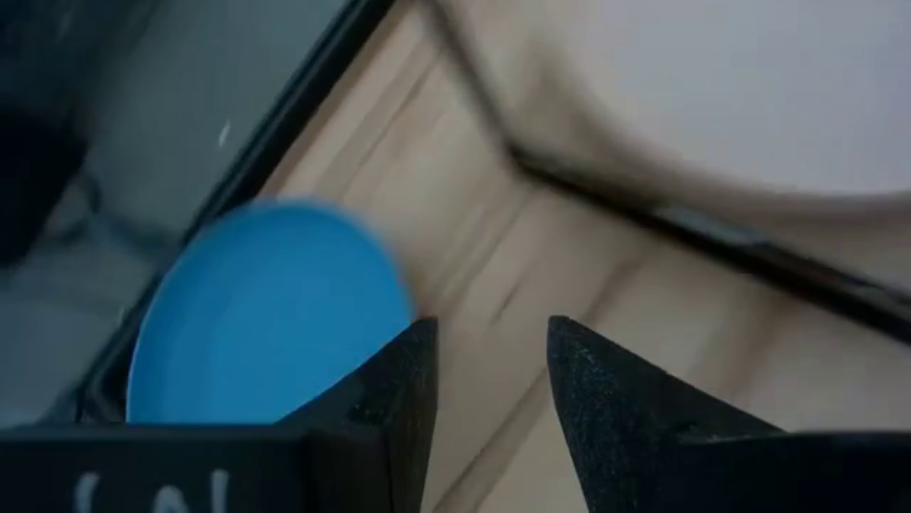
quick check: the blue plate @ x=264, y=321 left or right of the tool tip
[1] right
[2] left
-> 2
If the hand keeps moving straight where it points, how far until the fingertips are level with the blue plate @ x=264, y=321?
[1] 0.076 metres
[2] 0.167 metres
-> 2
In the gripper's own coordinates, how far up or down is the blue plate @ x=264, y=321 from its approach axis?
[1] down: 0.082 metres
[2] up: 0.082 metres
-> 1
